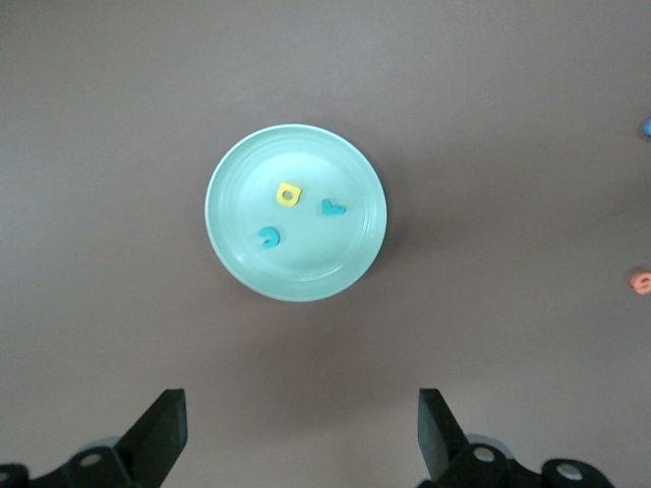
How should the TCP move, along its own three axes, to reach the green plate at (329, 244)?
1.0 centimetres to the right / 4.1 centimetres up / 29.8 centimetres forward

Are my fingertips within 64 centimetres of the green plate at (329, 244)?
yep

